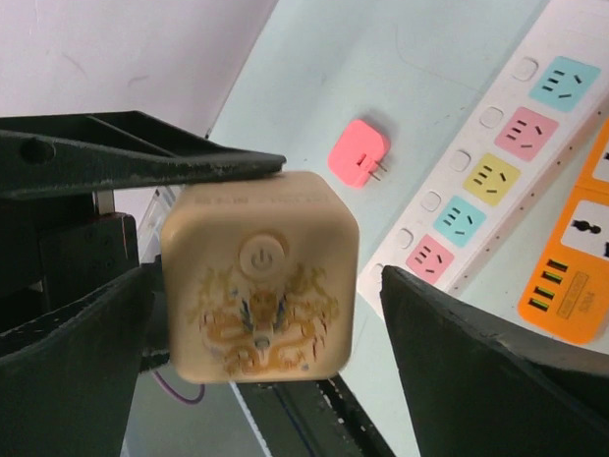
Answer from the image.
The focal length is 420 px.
1. Would the pink plug adapter need a longer hook than the long white power strip to pull it in to the camera?
yes
2. During a left-to-right gripper sweep in the camera's view, is the long white power strip reached after or before the gripper's present spot?
after
3. Relative to the long white power strip, is the camera's pointing error a rightward one?
no
4. Suppose a coordinate system puts the pink plug adapter at a lower x than the beige cube plug. Toward which image side, right or left, does x increase?
left
5. Suppose a toss meant for the pink plug adapter hit the beige cube plug instead. Did it go wide to the left or right of the target, as seen by the camera?
left
